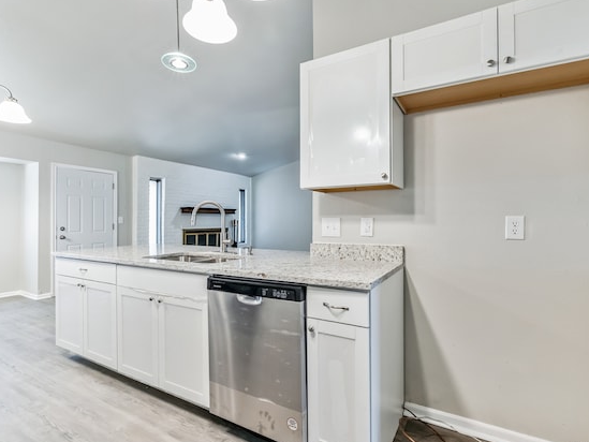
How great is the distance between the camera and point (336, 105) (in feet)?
5.89

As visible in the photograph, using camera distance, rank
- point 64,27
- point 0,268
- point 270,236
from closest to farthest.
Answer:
point 64,27
point 0,268
point 270,236

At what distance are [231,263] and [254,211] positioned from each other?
6.91 m

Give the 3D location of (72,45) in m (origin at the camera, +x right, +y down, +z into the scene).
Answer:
(-2.14, -1.70, 3.17)

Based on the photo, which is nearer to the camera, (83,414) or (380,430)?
(380,430)

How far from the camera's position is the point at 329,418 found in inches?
54.6

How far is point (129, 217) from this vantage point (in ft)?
19.4

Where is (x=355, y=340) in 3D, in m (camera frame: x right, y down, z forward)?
(0.26, 0.51, 1.31)

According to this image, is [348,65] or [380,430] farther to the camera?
[348,65]

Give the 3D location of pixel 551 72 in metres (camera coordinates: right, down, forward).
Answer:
(1.16, -0.67, 1.34)

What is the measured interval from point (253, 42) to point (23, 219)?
470cm

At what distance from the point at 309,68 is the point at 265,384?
5.88 feet

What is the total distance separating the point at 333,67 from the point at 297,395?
176 centimetres

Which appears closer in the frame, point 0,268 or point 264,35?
point 264,35

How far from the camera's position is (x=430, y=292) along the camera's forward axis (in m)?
1.77

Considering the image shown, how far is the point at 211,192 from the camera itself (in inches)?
290

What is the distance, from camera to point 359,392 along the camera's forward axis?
1308 millimetres

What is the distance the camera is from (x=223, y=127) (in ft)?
16.6

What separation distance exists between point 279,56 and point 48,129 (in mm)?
3549

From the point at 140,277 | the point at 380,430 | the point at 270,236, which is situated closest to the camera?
the point at 380,430

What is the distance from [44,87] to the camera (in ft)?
12.3

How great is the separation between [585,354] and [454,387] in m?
0.65

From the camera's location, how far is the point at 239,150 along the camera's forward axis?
6.33 m
